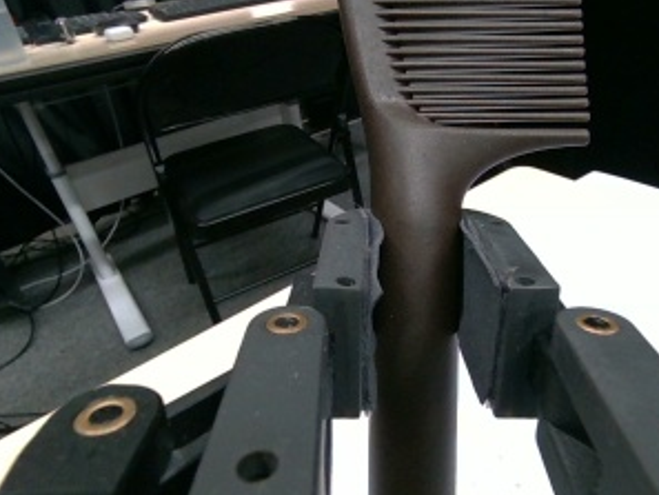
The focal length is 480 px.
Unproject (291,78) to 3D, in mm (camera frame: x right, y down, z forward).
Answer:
(-75, -347, 1007)

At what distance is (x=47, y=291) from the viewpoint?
160.9cm

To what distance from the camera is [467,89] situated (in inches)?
3.91

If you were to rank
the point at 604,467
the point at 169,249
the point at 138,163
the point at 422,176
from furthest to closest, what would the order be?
1. the point at 169,249
2. the point at 138,163
3. the point at 422,176
4. the point at 604,467

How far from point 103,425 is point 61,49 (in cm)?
117.7

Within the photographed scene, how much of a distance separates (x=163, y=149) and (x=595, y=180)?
128.0 centimetres

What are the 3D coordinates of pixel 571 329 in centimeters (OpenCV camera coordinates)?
(3.6, 1.2, 6.8)

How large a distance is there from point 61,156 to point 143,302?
55.8 centimetres

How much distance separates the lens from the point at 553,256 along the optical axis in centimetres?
41.3

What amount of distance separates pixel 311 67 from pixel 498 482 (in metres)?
0.918

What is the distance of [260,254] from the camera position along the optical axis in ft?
5.373

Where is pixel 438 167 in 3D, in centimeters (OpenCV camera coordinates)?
(2.2, -1.6, 9.7)

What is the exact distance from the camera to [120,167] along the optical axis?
4.893 feet

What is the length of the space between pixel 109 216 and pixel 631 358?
1889 mm

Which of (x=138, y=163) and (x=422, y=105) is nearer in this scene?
(x=422, y=105)

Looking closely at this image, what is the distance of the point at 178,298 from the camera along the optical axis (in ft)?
4.969

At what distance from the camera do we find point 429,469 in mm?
100

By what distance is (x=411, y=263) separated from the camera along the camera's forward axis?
0.322 feet

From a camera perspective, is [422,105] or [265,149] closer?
[422,105]

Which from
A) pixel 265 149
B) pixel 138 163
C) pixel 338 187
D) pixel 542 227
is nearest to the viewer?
pixel 542 227

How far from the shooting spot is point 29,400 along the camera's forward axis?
1259mm

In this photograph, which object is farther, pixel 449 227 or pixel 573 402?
pixel 449 227

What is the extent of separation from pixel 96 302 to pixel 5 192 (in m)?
0.428
